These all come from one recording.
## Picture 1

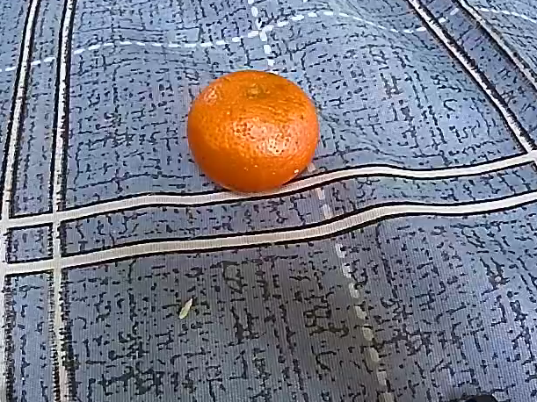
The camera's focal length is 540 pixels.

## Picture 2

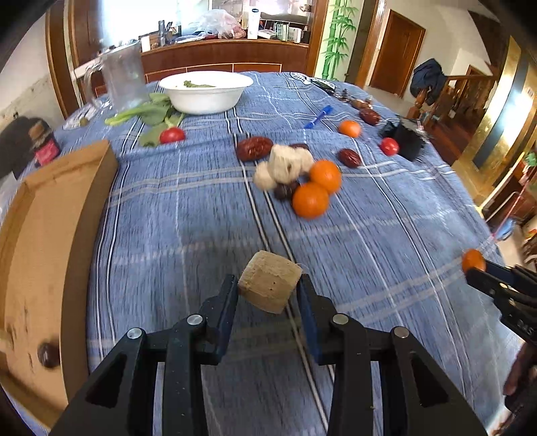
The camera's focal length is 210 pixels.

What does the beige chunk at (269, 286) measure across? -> 30 millimeters
